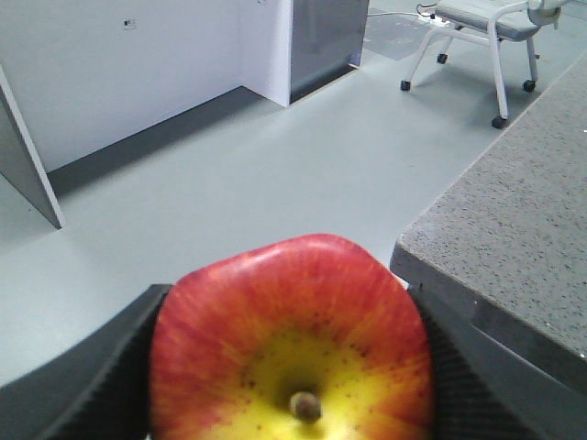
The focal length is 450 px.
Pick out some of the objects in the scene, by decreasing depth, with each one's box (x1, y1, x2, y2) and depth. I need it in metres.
- gray office chair: [401, 0, 570, 128], 1.994 m
- white cabinet: [0, 0, 368, 173], 1.701 m

